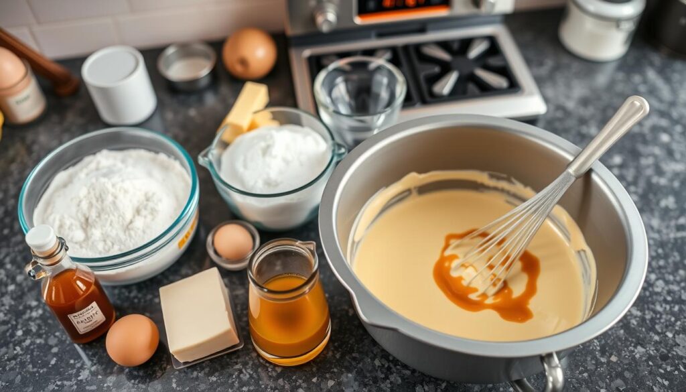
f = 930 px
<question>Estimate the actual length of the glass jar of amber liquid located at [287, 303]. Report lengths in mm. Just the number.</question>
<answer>116</answer>
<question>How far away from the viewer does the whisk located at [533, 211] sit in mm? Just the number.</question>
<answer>894</answer>
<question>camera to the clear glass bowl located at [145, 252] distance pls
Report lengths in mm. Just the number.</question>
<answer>901</answer>
